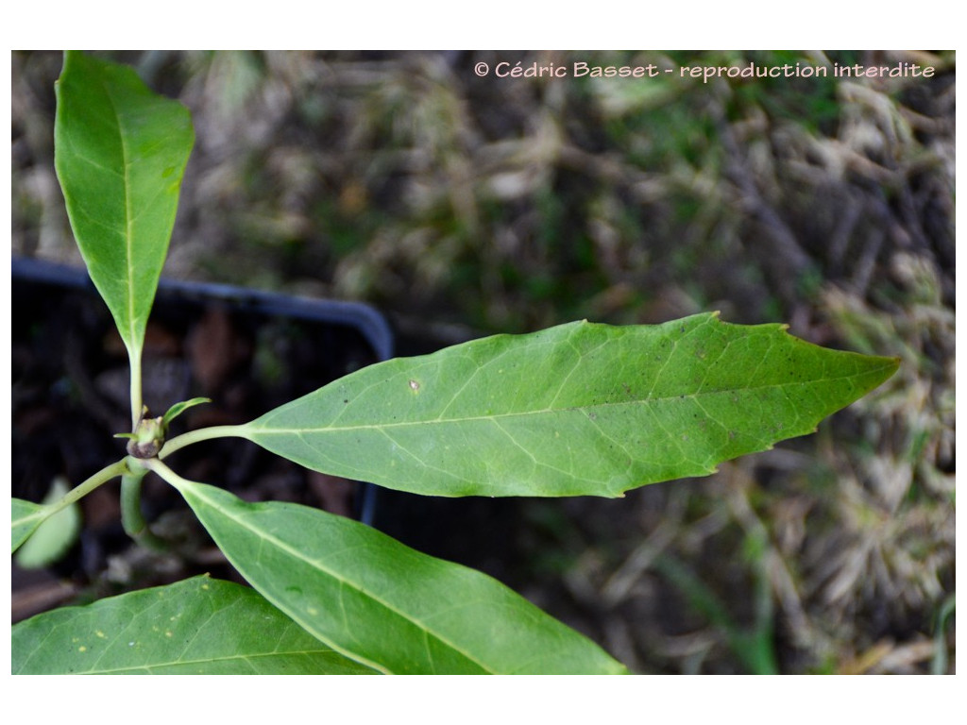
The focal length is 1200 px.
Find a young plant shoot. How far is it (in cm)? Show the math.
Position in the image: (391, 445)
Opposite edges: (18, 506), (878, 384)
Size in the image = sqrt((878 - 18)^2 + (506 - 384)^2) = 869 px
True size: about 15.8 cm
Depth = focal length * true size / size in the image = 1200 * 15.8 / 869 = 21.8 cm
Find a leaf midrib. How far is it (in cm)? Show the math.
Position in the image: (525, 413)
Opposite edges: (245, 429), (888, 365)
Size in the image = sqrt((888 - 245)^2 + (429 - 365)^2) = 646 px
True size: about 12.3 cm
Depth = focal length * true size / size in the image = 1200 * 12.3 / 646 = 22.8 cm
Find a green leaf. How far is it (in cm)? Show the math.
Position in the image: (568, 410)
Opposite edges: (234, 434), (896, 366)
Size in the image = sqrt((896 - 234)^2 + (434 - 366)^2) = 665 px
True size: about 12.0 cm
Depth = focal length * true size / size in the image = 1200 * 12.0 / 665 = 21.7 cm
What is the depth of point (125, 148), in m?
0.227
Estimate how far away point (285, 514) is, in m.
0.219
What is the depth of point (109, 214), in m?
0.227
